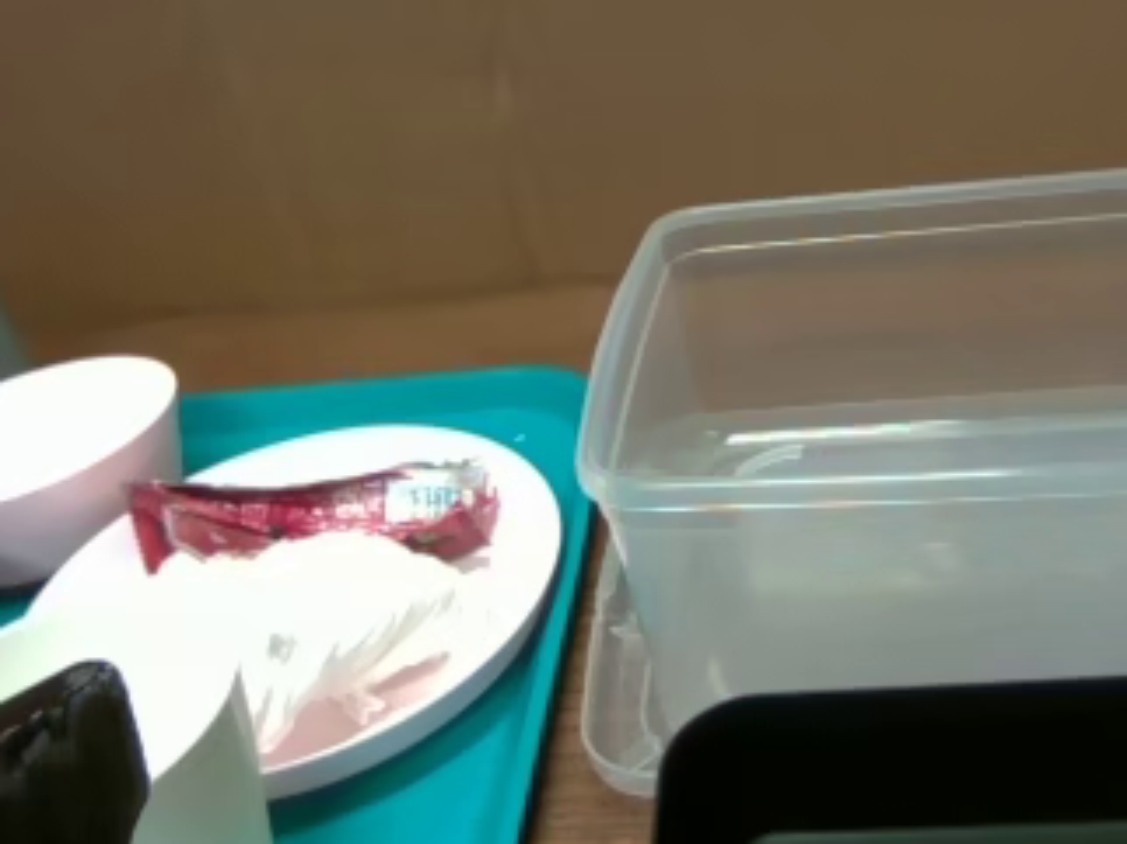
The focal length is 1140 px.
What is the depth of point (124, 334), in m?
0.680
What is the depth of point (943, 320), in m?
0.437
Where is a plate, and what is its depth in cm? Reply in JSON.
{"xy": [330, 747], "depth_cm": 33.8}
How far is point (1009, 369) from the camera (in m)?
0.447
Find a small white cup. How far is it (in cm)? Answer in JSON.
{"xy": [5, 443], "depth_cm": 49.9}
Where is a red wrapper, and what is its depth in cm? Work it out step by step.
Position in the image: (425, 506)
Opposite edges: (135, 525), (495, 508)
Apparent size = sqrt((495 - 135)**2 + (525 - 508)**2) = 360 px
True size ~ 13.5 cm
Depth = focal length * true size / apparent size = 1140 * 13.5 / 360 = 42.8 cm
